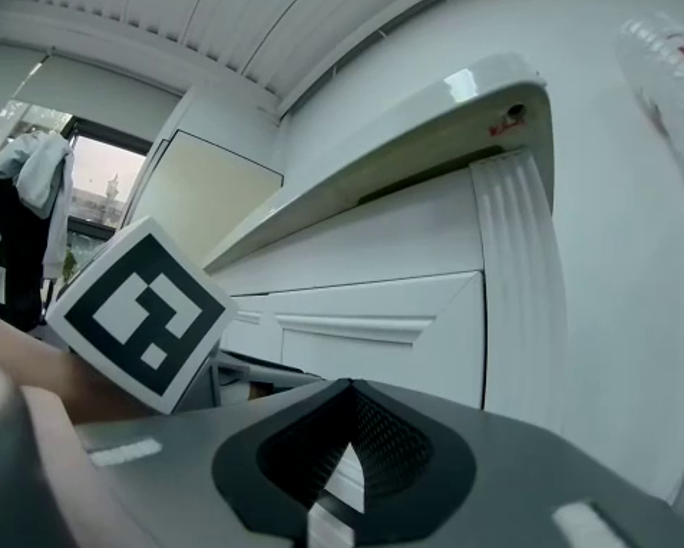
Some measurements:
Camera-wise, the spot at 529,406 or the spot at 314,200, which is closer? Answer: the spot at 529,406
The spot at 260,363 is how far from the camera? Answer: 0.199 m
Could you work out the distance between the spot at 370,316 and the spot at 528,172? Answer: 0.174 m
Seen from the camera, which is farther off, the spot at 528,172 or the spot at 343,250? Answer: the spot at 343,250
